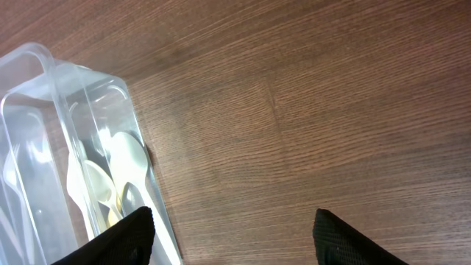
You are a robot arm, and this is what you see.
Is the separation between the container located at (66, 107) and the tool tip below 0.2 metres? Write 1 for yes and 0 for no.
0

Is the separation between the white spoon located at (104, 186) and the tool tip below 0.1 metres? Write 1 for yes and 0 for no.
0

